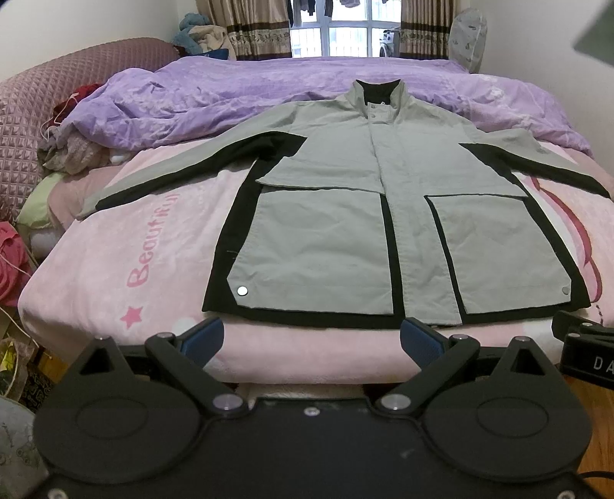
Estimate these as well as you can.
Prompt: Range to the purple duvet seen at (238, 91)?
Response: 82.4 centimetres

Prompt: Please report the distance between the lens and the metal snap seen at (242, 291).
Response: 31.2 centimetres

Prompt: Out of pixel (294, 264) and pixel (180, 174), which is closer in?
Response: Pixel (294, 264)

